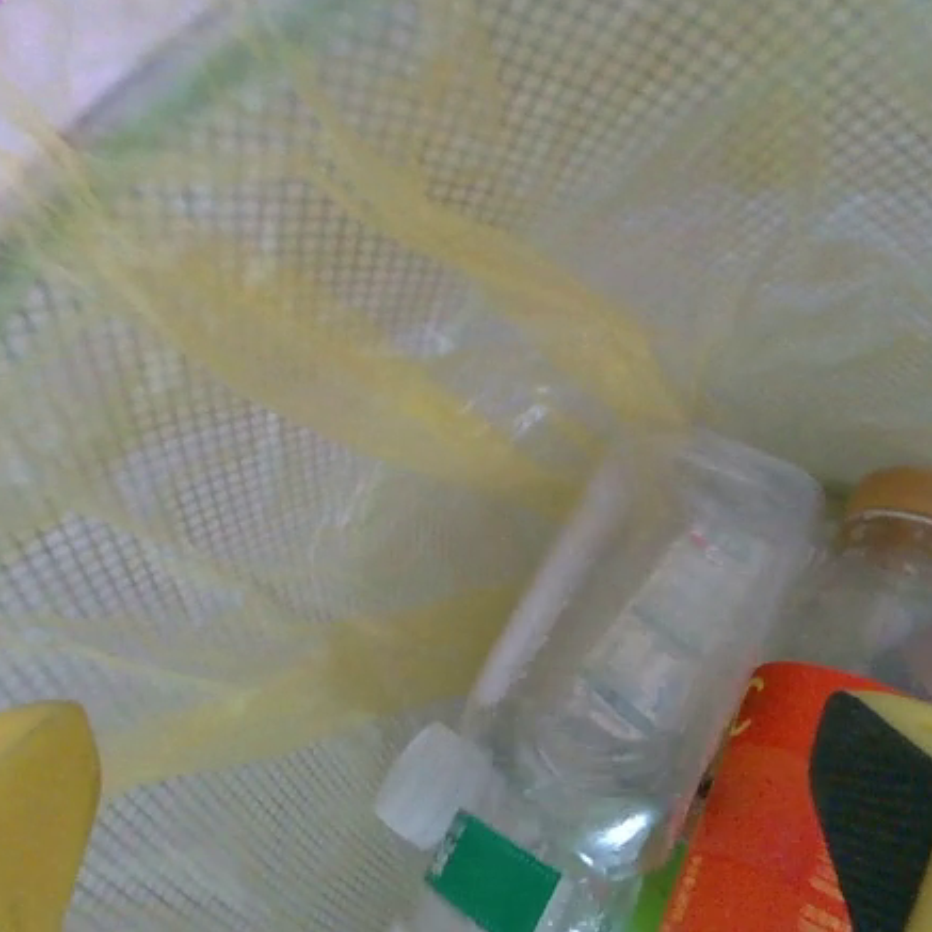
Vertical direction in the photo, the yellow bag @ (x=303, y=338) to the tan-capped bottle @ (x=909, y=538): down.
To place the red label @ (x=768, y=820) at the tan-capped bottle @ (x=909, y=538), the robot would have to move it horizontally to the right in the image.
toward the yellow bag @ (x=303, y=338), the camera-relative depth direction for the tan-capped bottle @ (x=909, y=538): closer
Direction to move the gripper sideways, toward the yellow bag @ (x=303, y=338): left.
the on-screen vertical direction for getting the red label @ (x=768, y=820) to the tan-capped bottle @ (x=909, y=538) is up
